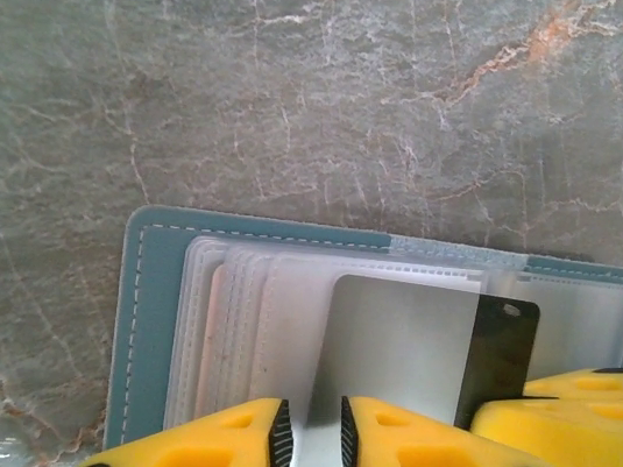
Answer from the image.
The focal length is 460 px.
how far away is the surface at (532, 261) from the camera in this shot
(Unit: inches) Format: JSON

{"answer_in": 4.8}

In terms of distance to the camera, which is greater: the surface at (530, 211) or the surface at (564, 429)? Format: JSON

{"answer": "surface at (530, 211)"}

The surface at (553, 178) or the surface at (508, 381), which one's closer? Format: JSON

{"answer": "surface at (508, 381)"}

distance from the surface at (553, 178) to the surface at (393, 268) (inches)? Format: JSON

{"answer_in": 2.5}

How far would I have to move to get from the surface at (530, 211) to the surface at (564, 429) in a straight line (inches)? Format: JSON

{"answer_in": 2.4}

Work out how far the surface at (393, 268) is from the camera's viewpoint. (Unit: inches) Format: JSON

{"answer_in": 4.0}

